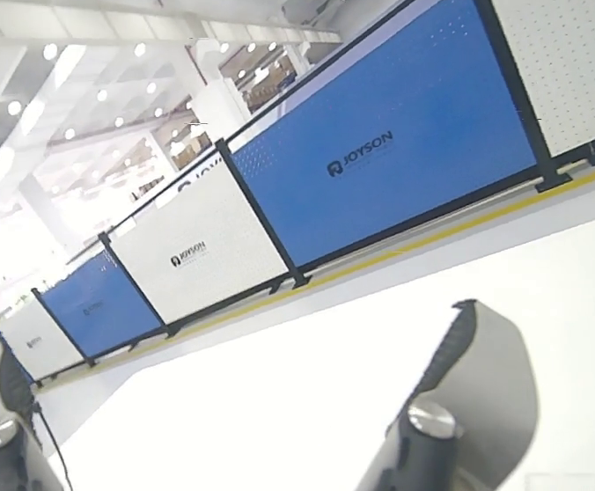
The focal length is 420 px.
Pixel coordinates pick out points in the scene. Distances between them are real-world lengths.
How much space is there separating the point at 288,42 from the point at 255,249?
18.829 feet

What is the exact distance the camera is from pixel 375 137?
7.600 ft

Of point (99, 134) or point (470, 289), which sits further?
point (99, 134)

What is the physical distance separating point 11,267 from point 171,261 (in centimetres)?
460.2

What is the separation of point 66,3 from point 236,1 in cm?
289.5

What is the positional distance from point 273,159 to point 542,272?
7.125 ft

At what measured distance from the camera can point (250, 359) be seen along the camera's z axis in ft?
1.860

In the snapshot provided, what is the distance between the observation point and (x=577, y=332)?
339mm

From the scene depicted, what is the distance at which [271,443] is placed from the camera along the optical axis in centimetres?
37.4

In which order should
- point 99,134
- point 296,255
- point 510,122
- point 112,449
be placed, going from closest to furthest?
1. point 112,449
2. point 510,122
3. point 296,255
4. point 99,134

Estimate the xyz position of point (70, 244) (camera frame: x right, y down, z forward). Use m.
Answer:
(-3.861, -0.046, 6.306)

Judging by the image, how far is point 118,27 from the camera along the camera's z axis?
261.72 inches

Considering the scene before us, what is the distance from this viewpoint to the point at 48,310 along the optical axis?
3459 mm

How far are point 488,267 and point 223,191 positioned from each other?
7.534ft

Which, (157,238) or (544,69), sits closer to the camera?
(544,69)

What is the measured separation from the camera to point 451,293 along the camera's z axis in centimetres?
47.1

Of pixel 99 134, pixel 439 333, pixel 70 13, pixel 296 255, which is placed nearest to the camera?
pixel 439 333

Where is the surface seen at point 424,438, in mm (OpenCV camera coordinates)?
(23, 36, 75)

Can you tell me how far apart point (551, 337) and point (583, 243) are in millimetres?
138

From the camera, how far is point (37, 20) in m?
5.516

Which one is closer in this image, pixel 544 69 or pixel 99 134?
pixel 544 69

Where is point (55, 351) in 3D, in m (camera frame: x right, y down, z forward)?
(-2.506, 1.090, 3.632)

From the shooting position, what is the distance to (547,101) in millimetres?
2045
